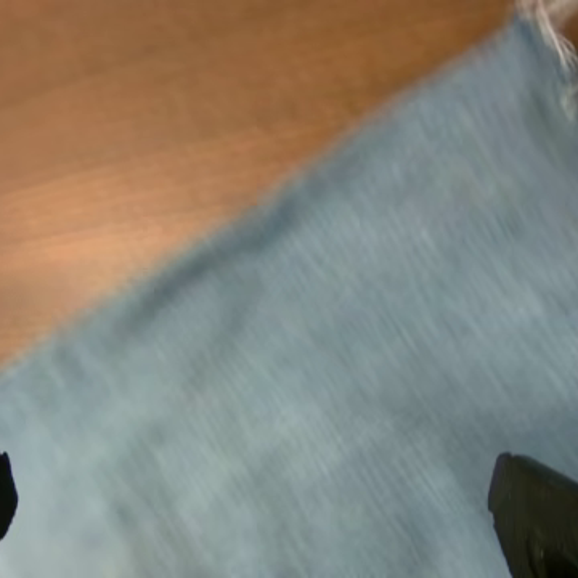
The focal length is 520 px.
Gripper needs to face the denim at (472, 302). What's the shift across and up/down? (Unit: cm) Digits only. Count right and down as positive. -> +6.5, -0.3
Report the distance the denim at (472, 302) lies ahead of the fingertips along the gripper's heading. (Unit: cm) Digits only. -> 6.7
